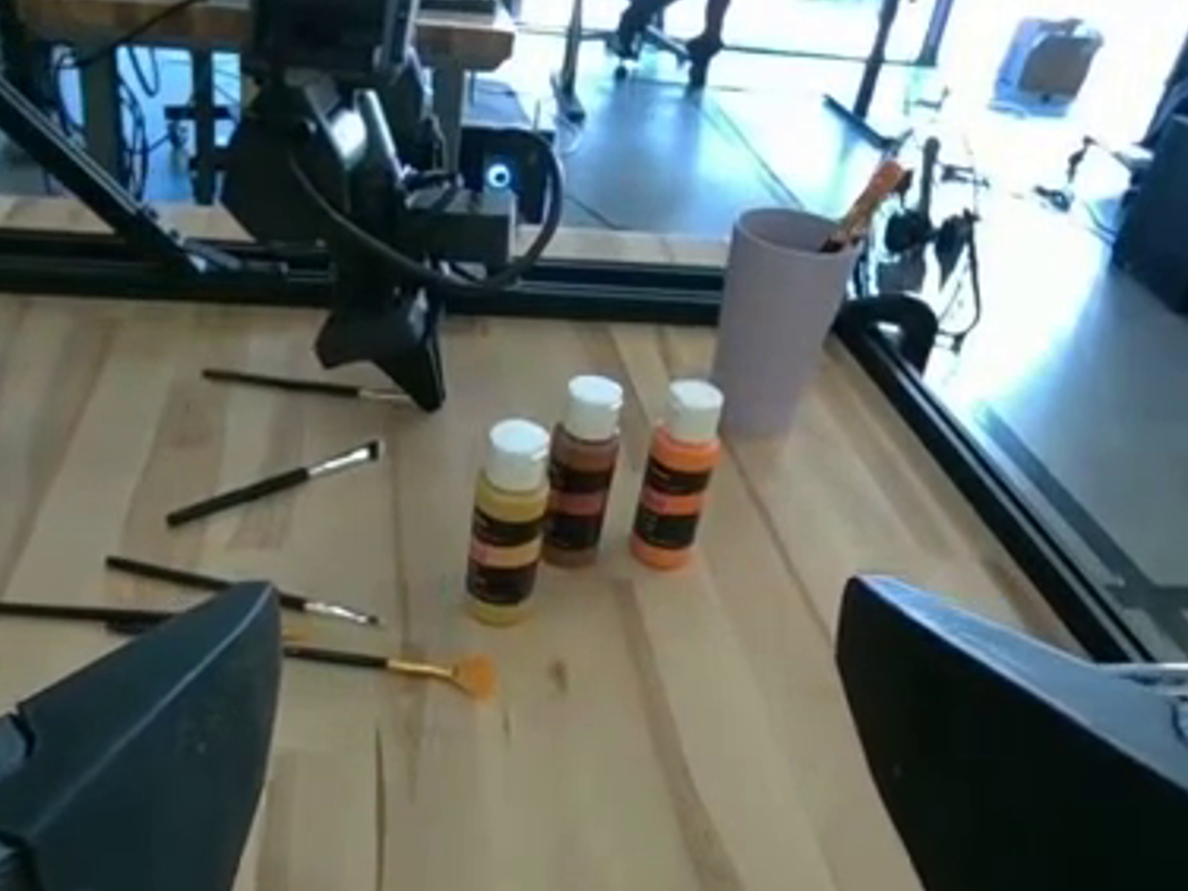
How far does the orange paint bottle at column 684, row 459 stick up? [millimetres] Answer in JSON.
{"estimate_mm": 96}

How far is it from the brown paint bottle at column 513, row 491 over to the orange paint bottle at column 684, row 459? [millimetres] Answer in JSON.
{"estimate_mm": 102}

